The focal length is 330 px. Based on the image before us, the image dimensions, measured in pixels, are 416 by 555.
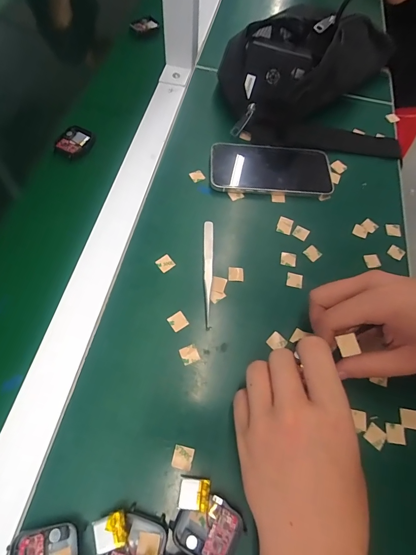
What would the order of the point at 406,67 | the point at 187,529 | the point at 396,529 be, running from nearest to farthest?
1. the point at 187,529
2. the point at 396,529
3. the point at 406,67

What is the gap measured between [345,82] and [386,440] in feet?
1.465

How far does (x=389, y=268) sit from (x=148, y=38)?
0.521m

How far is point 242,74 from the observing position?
15.78 inches

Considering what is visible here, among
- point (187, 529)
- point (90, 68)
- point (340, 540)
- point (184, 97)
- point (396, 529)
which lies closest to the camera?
point (340, 540)

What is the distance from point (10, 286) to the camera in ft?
3.312

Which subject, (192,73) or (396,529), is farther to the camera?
(192,73)

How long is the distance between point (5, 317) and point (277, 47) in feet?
3.351

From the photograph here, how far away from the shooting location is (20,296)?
1.026 m

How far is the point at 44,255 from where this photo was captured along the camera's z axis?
104.3cm

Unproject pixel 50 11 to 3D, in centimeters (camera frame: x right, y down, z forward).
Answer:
(-69.3, -117.1, 143.4)

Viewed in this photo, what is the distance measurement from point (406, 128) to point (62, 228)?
1155 millimetres

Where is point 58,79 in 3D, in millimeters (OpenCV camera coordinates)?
(-781, -1032, 1693)

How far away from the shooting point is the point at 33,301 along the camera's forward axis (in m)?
1.046

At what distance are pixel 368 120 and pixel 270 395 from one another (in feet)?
1.397

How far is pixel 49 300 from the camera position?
106.5 cm

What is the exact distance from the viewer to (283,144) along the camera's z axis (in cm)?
42.0

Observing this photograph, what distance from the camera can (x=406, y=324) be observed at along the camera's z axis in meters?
0.238

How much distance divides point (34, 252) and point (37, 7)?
1.181 m

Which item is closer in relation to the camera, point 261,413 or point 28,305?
point 261,413

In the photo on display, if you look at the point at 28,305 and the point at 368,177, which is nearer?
the point at 368,177

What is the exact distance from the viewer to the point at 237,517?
0.759 ft

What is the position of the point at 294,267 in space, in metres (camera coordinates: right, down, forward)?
(0.090, -0.011, 0.339)
